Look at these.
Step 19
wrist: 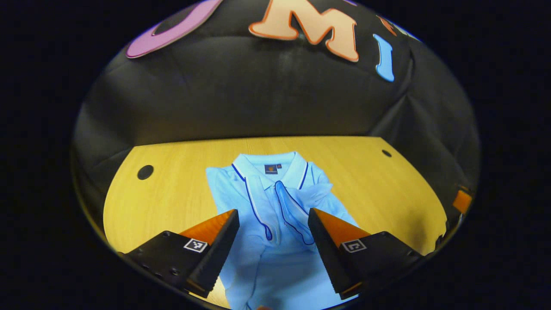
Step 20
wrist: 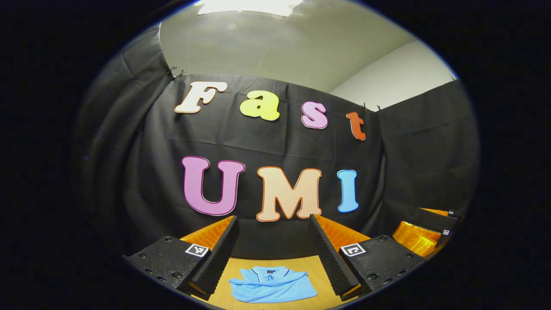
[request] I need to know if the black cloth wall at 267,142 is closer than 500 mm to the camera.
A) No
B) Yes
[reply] A
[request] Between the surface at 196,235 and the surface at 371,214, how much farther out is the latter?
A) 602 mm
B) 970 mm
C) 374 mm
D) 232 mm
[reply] A
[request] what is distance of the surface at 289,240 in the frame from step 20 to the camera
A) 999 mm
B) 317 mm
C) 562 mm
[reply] C
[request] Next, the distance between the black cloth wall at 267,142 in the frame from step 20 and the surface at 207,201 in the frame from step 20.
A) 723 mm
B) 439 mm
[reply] B
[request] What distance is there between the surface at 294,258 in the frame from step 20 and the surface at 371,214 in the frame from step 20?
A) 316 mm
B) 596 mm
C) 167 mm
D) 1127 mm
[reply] B
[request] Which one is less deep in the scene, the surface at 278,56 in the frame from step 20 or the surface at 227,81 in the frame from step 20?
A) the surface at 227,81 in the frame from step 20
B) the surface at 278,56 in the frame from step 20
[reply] A
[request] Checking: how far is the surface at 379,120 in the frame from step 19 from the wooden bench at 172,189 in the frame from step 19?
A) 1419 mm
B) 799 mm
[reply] B
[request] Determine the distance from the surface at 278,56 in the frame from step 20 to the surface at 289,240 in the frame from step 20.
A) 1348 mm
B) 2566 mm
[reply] B
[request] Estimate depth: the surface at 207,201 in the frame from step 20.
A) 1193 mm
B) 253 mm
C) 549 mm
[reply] C
